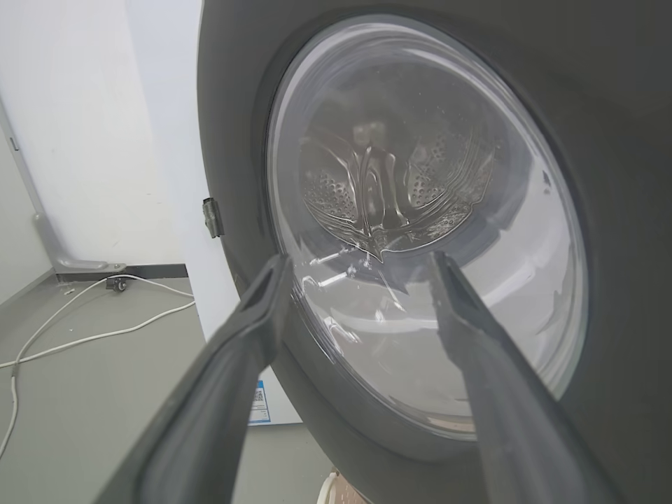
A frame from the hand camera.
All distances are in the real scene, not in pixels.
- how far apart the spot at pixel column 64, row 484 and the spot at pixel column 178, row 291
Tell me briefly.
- Roughly 58.8 cm.
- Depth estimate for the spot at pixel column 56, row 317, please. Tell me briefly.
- About 104.8 cm from the camera.
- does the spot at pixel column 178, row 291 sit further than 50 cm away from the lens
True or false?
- True
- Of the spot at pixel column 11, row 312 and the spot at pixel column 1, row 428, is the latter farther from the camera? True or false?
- False
